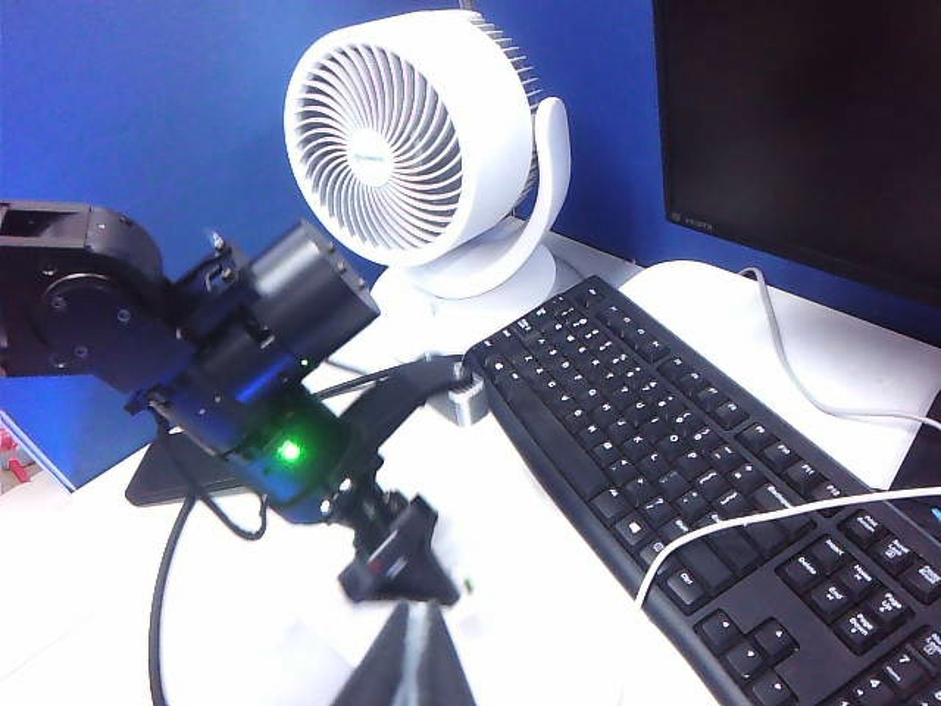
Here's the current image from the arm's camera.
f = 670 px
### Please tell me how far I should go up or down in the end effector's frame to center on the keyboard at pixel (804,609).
Shift 21.8cm down.

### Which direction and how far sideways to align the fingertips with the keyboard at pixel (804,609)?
Close to 17.6cm right.

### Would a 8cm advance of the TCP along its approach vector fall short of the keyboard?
yes

